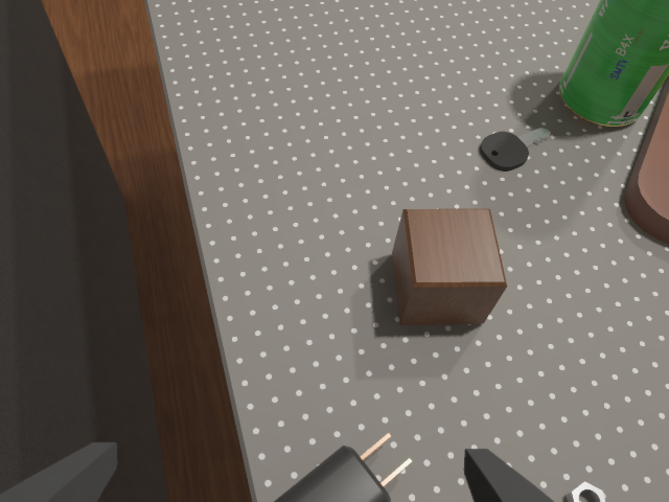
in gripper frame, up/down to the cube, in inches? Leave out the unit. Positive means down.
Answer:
-1.4
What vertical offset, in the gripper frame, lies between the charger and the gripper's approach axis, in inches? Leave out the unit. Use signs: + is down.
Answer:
1.6
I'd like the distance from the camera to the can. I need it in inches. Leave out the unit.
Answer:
12.5
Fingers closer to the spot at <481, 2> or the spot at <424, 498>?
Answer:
spot at <424, 498>
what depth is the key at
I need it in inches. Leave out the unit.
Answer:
13.4
